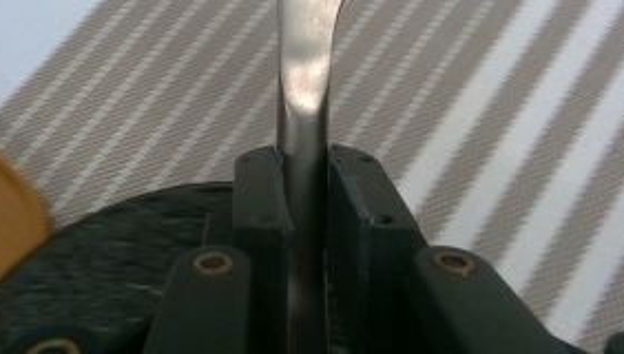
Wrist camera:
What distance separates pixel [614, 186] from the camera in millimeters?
192mm

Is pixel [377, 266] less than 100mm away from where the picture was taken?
Yes

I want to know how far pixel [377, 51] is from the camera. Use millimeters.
202mm

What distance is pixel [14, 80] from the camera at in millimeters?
192mm

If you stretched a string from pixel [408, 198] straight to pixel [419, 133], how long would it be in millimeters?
26mm

